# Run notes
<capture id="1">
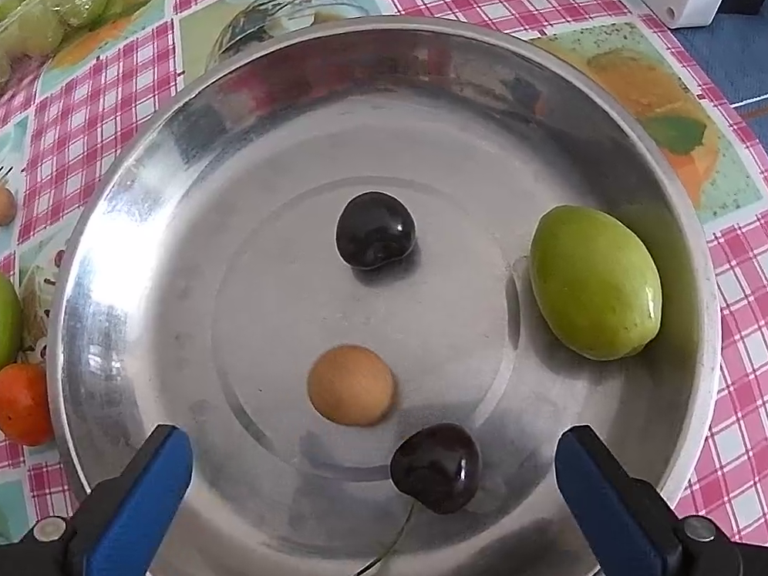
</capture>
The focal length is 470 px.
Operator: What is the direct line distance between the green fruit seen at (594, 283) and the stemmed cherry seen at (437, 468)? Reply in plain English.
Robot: They're about 2.8 inches apart.
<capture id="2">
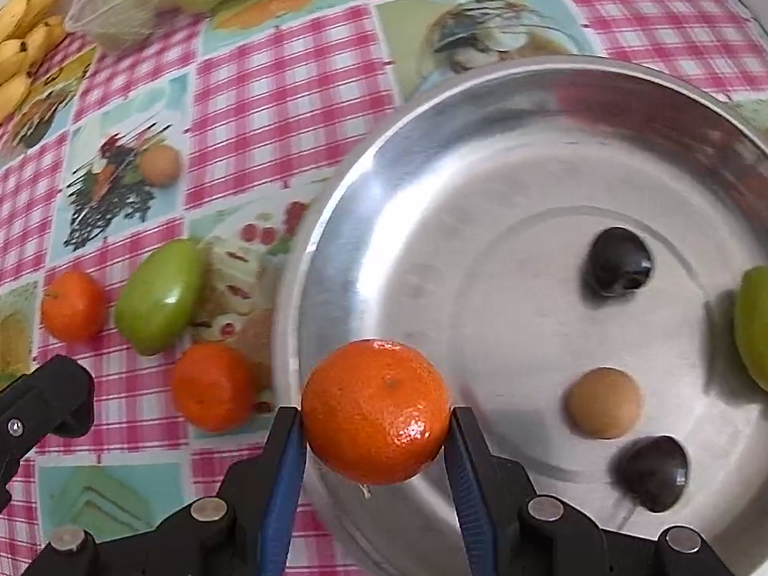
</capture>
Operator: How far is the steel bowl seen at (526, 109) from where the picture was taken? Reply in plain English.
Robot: I'd estimate 7.5 inches.
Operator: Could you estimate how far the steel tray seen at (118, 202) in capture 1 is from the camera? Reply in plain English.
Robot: Somewhere near 6.9 inches.
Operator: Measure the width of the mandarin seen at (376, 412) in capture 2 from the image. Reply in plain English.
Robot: The mandarin seen at (376, 412) in capture 2: about 1.4 inches.
